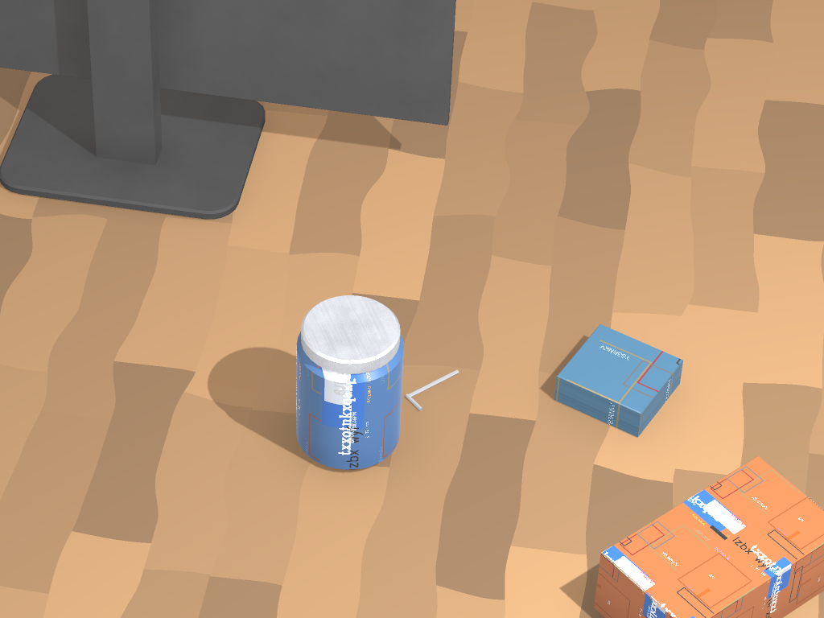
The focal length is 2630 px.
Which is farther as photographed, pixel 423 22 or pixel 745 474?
pixel 423 22

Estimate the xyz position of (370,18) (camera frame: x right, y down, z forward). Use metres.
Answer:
(-0.036, -0.251, 2.267)

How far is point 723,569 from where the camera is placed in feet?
6.502

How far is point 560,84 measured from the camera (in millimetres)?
2508

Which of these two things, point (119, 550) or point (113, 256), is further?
point (113, 256)

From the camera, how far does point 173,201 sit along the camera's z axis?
92.51 inches

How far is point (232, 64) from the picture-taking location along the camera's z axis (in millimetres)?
2327

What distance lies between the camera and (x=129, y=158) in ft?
7.827

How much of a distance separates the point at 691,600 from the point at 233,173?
656 millimetres

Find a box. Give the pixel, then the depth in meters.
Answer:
(618, 380), 2.177 meters

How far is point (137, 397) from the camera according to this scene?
2184 mm

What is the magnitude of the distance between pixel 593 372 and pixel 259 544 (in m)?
0.321

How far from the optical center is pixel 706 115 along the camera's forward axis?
2.482 meters

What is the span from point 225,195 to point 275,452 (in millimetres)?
312

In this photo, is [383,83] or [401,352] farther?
[383,83]

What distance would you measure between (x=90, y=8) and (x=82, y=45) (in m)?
0.070

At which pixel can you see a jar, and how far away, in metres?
[349,382], 2.057 metres

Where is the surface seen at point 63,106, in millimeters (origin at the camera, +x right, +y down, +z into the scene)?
(-323, -188, 2442)

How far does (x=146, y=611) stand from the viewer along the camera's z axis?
2.016 meters
